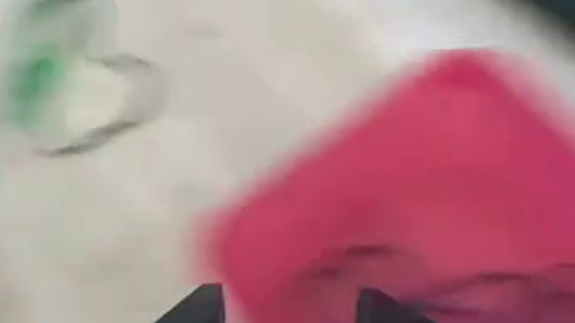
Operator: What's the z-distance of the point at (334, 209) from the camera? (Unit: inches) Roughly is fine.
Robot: 9 inches
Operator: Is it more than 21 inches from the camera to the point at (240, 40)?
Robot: no
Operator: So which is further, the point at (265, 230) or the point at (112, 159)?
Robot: the point at (112, 159)
